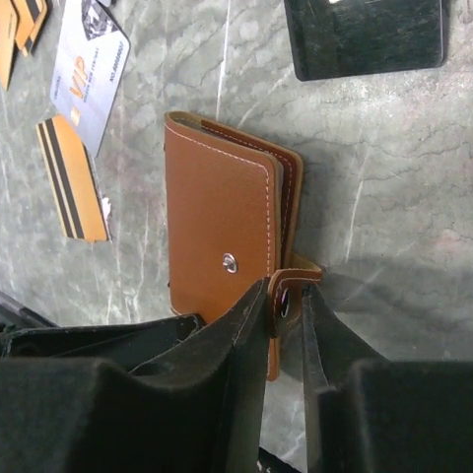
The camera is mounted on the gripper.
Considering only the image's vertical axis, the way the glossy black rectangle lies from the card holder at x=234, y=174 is up.
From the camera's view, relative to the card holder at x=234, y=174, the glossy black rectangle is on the right.
